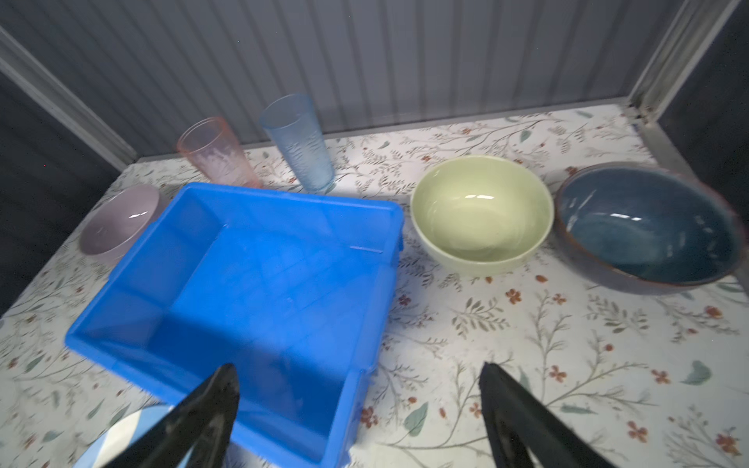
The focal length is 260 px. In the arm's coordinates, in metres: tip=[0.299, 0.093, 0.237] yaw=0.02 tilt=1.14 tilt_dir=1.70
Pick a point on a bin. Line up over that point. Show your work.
Bin: at (284, 284)
Where the gripper would land: (409, 420)
Gap right in the image ≈ -0.167 m
Gap up in the image ≈ 0.160 m
Image right, in the arm's axes = (cos(yaw), sin(yaw)) = (cos(0.02), sin(0.02)) = (1.000, 0.020)
Image up, in the arm's axes = (-sin(yaw), cos(yaw)) = (-0.020, 1.000)
Move = gap right × image right + gap up × image up = -0.167 × (1.000, 0.020) + 0.160 × (-0.020, 1.000) = (-0.170, 0.157) m
New position = tip + move = (0.299, 0.093) + (-0.170, 0.157) = (0.129, 0.250) m
Length of the move = √((-0.170)² + 0.157²) = 0.231 m
Lined up already (within 0.02 m)? 0.231 ≥ 0.02, so no
